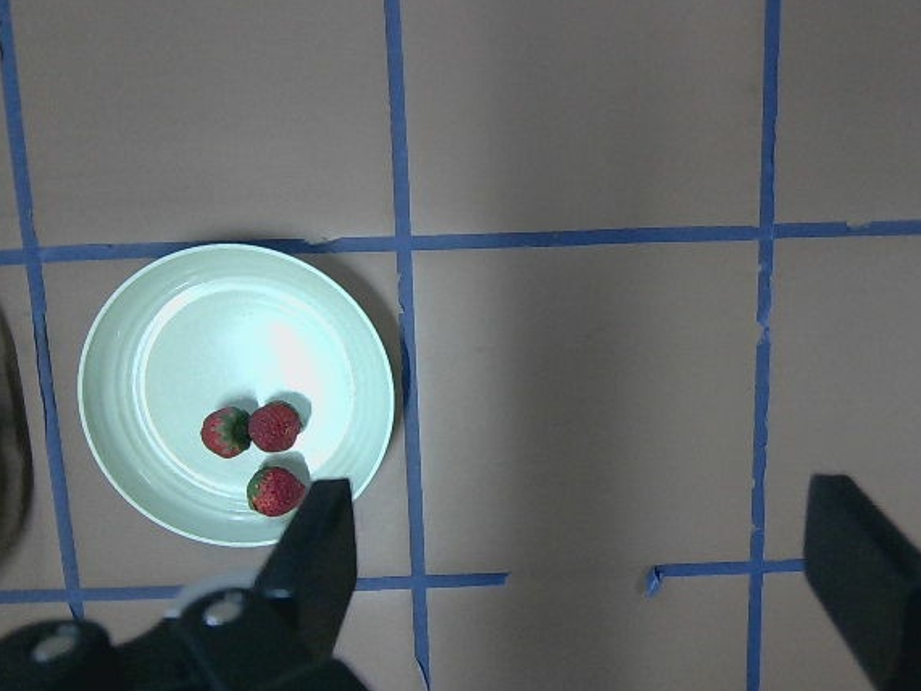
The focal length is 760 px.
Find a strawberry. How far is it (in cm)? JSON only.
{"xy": [273, 491], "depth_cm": 47.4}
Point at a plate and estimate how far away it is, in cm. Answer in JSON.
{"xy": [215, 326], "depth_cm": 48.3}
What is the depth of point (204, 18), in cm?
45.7
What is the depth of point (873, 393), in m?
0.514
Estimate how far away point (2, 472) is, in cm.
49.8
